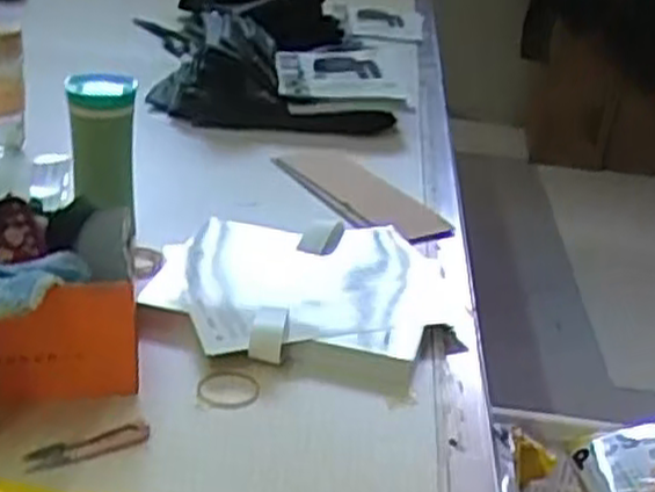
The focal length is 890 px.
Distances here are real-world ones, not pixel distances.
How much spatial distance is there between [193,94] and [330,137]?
27.6cm

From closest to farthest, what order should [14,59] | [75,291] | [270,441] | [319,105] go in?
[75,291]
[270,441]
[14,59]
[319,105]

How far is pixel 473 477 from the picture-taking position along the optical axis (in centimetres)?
74.7

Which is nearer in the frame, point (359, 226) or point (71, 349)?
point (71, 349)

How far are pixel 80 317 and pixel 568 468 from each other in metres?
1.152

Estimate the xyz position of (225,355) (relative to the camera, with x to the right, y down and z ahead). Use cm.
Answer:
(-9.7, 10.4, 83.8)

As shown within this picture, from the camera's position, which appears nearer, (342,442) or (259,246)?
(342,442)

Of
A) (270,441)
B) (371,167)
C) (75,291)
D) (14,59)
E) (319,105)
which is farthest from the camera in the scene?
(319,105)

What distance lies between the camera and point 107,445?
28.42 inches

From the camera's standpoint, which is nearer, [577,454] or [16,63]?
[16,63]

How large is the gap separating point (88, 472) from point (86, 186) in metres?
0.398

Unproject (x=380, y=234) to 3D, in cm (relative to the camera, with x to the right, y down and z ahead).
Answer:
(6.7, -1.4, 110.9)

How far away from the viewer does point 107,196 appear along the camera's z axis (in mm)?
1021

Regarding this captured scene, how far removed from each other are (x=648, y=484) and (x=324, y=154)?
78.1 centimetres

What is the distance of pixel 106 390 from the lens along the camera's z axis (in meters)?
0.777

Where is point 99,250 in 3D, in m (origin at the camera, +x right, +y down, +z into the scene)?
(-0.219, 0.004, 0.845)

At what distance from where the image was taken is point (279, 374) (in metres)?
0.838

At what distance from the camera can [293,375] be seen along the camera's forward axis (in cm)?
84.4

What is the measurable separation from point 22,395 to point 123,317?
12.7cm

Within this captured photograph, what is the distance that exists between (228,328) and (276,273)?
0.298 m

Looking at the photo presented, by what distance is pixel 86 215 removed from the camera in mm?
815

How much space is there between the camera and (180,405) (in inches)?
30.75

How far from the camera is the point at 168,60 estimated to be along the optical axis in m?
1.639
